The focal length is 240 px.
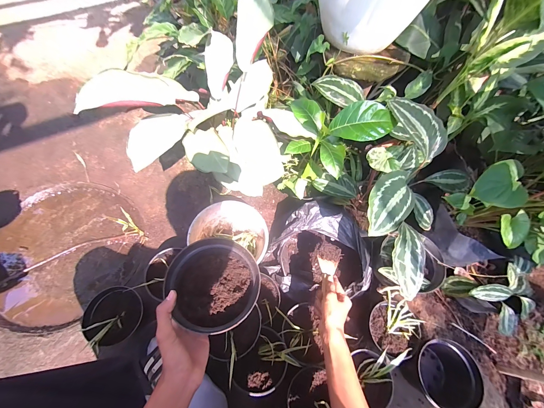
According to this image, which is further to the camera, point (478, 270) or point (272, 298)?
point (478, 270)

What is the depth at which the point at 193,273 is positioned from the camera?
418mm

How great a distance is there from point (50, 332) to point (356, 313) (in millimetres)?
836

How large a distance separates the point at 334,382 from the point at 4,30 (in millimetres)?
1924

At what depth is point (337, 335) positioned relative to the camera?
1.520ft

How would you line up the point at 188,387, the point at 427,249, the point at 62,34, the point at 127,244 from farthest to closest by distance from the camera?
the point at 62,34 → the point at 127,244 → the point at 427,249 → the point at 188,387

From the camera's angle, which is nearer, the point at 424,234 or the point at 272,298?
the point at 272,298

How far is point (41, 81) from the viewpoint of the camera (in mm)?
1042

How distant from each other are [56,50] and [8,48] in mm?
209

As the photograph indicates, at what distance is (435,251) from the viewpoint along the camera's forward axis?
2.246 feet

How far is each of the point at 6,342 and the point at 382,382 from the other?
929mm

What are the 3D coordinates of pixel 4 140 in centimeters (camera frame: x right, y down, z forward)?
(-98.8, -23.3, 88.8)

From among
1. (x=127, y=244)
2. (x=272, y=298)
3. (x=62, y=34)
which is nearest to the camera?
(x=272, y=298)

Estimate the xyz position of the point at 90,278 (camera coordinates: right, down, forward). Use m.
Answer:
(-0.535, 0.220, 0.708)

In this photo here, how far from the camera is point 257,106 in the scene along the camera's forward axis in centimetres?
66.4

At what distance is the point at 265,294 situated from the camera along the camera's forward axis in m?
0.64

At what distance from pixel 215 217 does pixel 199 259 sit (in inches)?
11.65

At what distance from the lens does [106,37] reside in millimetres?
1173

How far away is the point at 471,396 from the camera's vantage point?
0.55 metres

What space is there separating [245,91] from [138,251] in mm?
578

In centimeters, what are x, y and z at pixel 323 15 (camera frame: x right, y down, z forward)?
(13.8, -50.1, 63.9)

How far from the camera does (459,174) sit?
64.2 centimetres

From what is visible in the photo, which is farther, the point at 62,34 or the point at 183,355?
the point at 62,34
